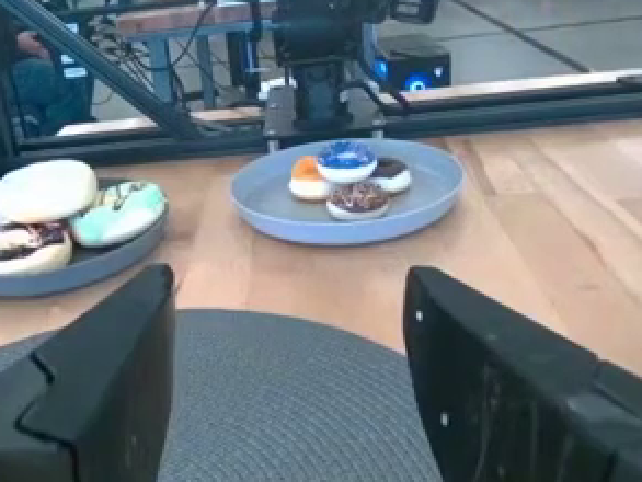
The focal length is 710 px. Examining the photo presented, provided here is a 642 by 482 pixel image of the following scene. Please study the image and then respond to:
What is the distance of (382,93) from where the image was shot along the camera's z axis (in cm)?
80.9

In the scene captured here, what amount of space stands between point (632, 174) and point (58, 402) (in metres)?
0.625

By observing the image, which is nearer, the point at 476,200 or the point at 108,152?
the point at 476,200

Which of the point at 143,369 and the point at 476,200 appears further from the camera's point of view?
the point at 476,200

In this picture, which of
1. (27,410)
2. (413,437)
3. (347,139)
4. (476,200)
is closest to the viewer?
(27,410)

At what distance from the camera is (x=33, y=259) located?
496 millimetres

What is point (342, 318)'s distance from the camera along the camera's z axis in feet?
1.463

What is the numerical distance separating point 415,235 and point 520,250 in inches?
2.92

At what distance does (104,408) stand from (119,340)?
0.012m

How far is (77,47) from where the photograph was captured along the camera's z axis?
712mm

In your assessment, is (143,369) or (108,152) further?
(108,152)

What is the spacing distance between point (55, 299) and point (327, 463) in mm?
253

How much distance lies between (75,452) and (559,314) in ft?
1.350

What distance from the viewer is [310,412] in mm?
366

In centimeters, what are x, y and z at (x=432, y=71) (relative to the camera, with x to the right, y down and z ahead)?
(40.4, -63.2, 266.4)

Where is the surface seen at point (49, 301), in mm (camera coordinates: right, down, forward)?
(-194, 43, 485)

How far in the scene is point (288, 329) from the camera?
0.435 metres

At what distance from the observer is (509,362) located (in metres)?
0.079

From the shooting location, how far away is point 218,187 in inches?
25.80

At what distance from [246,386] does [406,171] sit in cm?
28.3

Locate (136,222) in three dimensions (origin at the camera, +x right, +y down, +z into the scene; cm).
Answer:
(-14.5, -1.5, 53.9)

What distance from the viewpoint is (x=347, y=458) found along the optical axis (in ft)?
1.102

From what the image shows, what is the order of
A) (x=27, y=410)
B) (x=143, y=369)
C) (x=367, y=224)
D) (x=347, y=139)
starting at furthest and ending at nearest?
(x=347, y=139) > (x=367, y=224) > (x=143, y=369) > (x=27, y=410)
